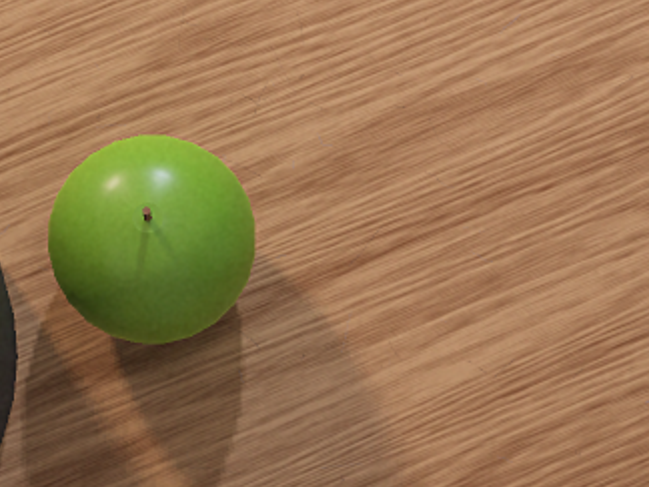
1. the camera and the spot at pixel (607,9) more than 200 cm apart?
no
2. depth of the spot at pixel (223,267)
96.4 cm
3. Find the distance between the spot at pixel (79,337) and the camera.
101.1 cm
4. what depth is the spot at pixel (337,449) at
100.4 cm
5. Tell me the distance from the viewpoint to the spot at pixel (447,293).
101.6 cm
